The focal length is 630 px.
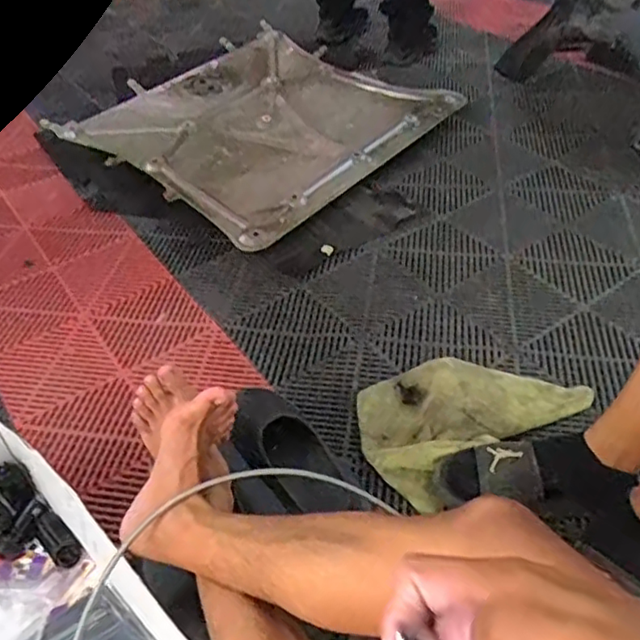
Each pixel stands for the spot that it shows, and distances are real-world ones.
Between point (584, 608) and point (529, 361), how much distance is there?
0.975 m

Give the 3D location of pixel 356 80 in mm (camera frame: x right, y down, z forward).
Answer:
(110, -717, 1881)

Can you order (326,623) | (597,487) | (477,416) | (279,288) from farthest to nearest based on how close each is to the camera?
(279,288) > (477,416) > (597,487) > (326,623)

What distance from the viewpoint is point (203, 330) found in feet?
4.048

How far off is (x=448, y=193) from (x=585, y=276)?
41.4 cm

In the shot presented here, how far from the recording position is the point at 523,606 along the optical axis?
0.668 feet

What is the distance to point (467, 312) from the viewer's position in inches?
48.07

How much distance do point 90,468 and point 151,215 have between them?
0.704 m

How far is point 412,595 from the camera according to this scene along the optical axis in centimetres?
23.2

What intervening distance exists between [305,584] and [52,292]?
3.267 ft

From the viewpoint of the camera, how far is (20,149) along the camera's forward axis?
1.726 meters

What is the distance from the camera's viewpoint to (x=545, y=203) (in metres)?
1.506

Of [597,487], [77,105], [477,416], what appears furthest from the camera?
[77,105]

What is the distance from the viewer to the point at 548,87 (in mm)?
2091

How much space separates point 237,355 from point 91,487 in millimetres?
348

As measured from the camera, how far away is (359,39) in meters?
2.698

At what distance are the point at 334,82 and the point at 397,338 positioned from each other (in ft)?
3.391

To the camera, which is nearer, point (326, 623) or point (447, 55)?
point (326, 623)

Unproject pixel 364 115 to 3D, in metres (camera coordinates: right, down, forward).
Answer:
(0.123, -0.563, 1.728)

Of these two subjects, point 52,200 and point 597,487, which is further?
point 52,200

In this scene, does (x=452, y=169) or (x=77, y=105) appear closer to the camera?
(x=452, y=169)

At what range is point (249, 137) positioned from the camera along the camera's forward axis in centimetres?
172.5

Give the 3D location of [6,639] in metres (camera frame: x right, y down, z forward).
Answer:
(-0.396, 0.403, 0.792)
